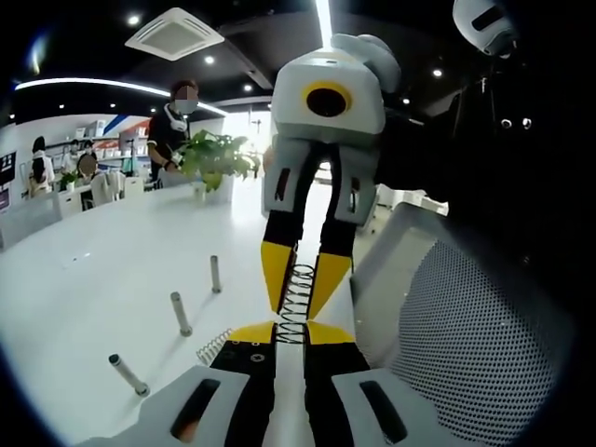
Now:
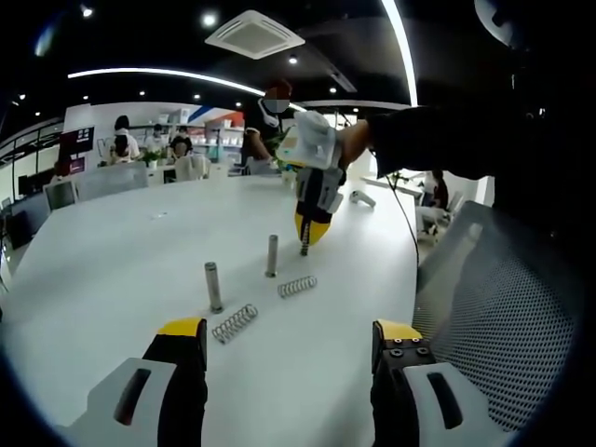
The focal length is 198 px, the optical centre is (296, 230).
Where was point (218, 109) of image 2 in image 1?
[132, 117]
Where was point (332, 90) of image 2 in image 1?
[247, 88]
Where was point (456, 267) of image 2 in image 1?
[397, 274]
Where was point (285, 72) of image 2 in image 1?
[201, 72]
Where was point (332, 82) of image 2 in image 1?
[248, 79]
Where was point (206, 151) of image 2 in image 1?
[121, 164]
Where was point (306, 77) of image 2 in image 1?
[222, 76]
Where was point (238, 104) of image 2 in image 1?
[153, 110]
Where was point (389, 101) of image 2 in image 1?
hidden
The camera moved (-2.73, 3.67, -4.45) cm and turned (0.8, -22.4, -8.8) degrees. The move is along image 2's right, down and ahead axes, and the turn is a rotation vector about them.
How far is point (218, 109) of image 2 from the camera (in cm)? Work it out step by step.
In image 1: (132, 117)
Lens distortion: too large to triangulate
Estimated depth: about 378.2 cm
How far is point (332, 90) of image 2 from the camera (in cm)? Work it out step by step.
In image 1: (247, 88)
Lens distortion: too large to triangulate
Estimated depth: about 380.6 cm
